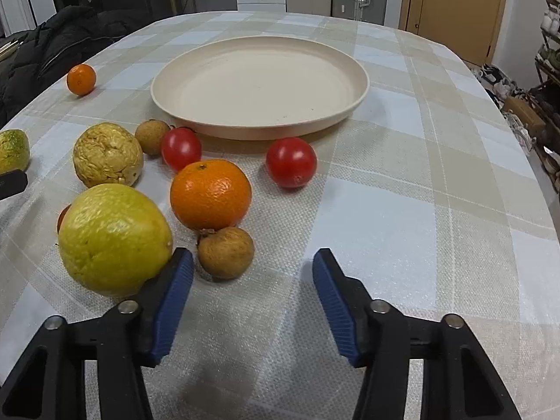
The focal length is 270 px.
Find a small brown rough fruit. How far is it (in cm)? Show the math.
Pixel: (226, 252)
Endpoints: (197, 257), (254, 250)
Apparent size = √((254 − 197)² + (257 − 250)²) = 57 px
Actual size ≈ 2.6 cm
Depth = focal length × actual size ÷ apparent size = 270 × 2.6 ÷ 57 = 12.3 cm
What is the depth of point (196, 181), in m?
0.12
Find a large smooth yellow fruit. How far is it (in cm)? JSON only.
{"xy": [115, 239], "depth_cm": 8.5}
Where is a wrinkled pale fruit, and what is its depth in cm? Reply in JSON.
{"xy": [107, 154], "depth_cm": 14.3}
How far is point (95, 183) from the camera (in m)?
0.14
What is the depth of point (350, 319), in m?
0.07
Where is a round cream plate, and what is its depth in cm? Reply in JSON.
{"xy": [261, 89], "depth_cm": 24.4}
